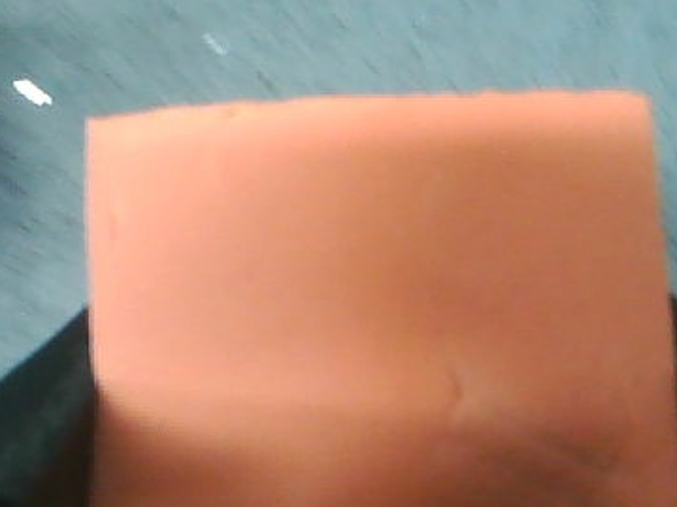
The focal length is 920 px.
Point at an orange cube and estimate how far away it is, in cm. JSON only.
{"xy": [372, 336], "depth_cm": 8.7}
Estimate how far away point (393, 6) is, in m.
0.267
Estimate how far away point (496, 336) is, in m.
0.087
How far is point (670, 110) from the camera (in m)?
0.249
